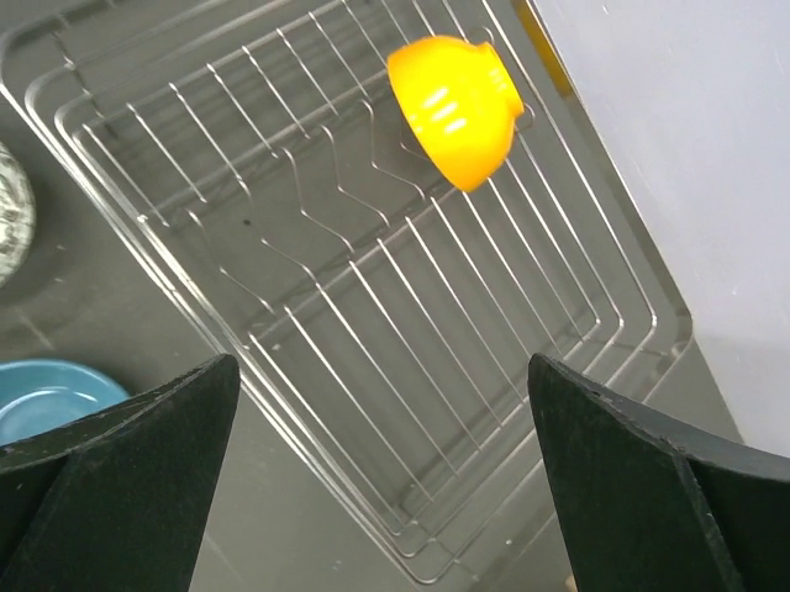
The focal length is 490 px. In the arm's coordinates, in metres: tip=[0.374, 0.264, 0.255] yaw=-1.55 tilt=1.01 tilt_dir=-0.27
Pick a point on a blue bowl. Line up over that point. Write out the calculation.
Blue bowl: at (45, 394)
Going straight down, the gripper lands at: (251, 347)
Error right in the picture: about -0.127 m
Error up in the picture: about -0.029 m
Picture right, in the arm's axes = (cos(yaw), sin(yaw)) = (cos(-1.55), sin(-1.55)) = (0.021, -1.000)
Picture up, in the arm's axes = (-sin(yaw), cos(yaw)) = (1.000, 0.021)
Move = error right * picture right + error up * picture up = -0.127 * (0.021, -1.000) + (-0.029) * (1.000, 0.021) = (-0.032, 0.126) m
New position = tip + move = (0.374, 0.264) + (-0.032, 0.126) = (0.342, 0.390) m
Length of the move = sqrt((-0.032)^2 + 0.126^2) = 0.130 m
Lined up already (within 0.02 m)? 0.130 >= 0.02, so no
